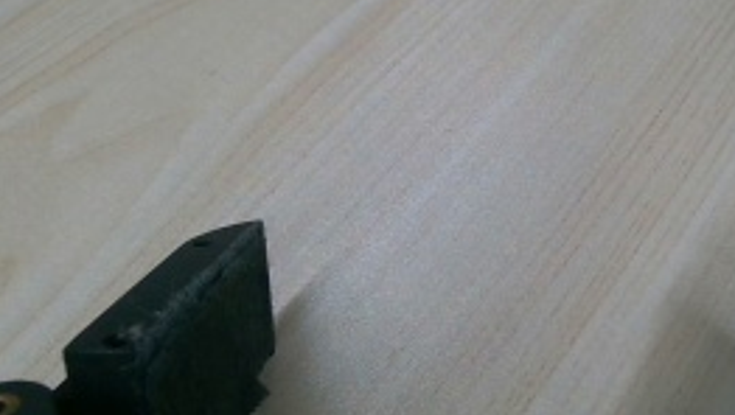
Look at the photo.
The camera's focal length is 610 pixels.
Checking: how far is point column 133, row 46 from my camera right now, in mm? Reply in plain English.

The camera is separated from point column 133, row 46 by 146 mm.

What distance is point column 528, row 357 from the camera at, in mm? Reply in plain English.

From the lens, point column 528, row 357 is about 99 mm away.

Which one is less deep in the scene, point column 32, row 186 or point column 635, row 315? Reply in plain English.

Of point column 32, row 186 and point column 635, row 315, the one in front from the camera's view is point column 635, row 315.

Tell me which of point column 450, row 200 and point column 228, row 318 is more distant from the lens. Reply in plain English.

When point column 450, row 200 and point column 228, row 318 are compared by camera distance, the farther is point column 450, row 200.

